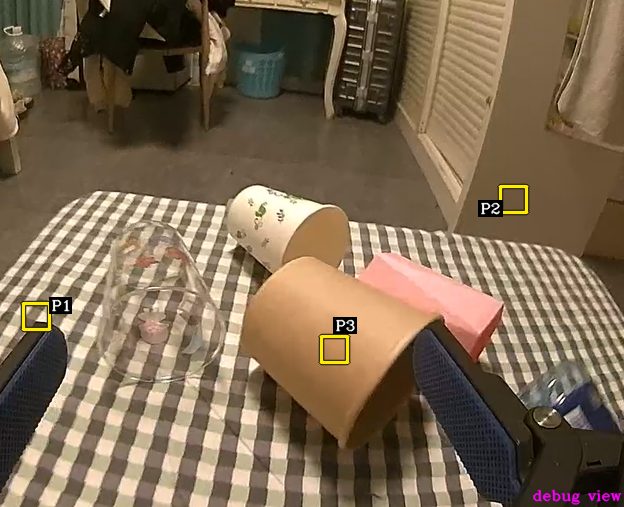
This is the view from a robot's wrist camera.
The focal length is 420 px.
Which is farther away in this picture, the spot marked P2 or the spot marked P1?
The spot marked P2
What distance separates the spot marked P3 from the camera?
20.1 centimeters
